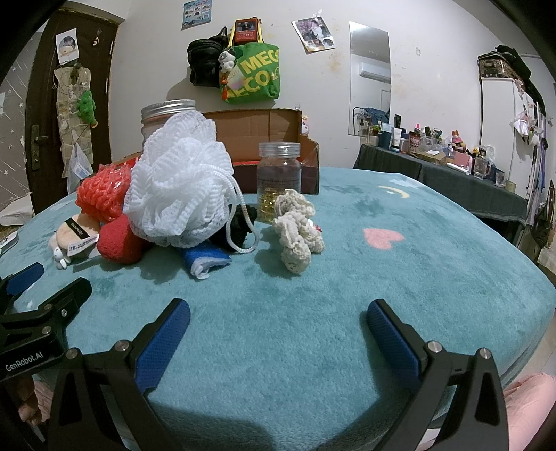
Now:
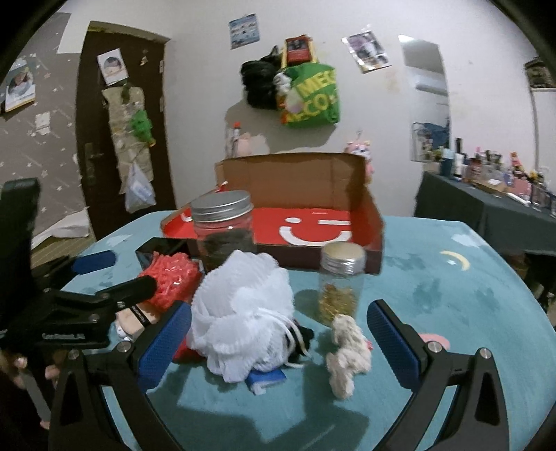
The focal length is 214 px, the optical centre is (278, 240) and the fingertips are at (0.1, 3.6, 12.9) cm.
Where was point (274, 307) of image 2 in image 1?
[215, 164]
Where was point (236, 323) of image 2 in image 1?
[177, 164]
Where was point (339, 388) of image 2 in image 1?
[294, 259]
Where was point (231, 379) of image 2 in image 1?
[166, 232]
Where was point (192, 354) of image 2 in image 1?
[131, 244]
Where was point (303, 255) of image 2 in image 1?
[241, 176]
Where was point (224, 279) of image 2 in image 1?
[169, 130]
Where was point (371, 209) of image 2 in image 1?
[305, 139]
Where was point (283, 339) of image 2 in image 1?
[225, 197]
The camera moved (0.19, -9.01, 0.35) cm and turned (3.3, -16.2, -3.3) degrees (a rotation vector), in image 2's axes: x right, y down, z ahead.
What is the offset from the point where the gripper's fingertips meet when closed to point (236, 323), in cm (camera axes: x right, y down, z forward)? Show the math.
In image 1: (177, 164)
Lens distortion: too large to triangulate
Estimated depth ≈ 11.6 cm
Right of the camera ≈ -2.4 cm
Down from the camera ≈ 4.8 cm
From the fingertips = (right, down, depth) − fingertips = (-2.4, 4.8, 11.6) − (0.1, 3.6, 12.9) = (-2.5, 1.2, -1.3) cm
Between the fingers? maybe
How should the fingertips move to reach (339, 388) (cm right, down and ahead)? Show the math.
In image 1: (294, 259)
Lens distortion: too large to triangulate
Estimated depth ≈ 11.7 cm
Right of the camera ≈ 4.2 cm
Down from the camera ≈ 10.2 cm
From the fingertips = (right, down, depth) − fingertips = (4.2, 10.2, 11.7) − (0.1, 3.6, 12.9) = (4.1, 6.6, -1.2) cm
Between the fingers? no
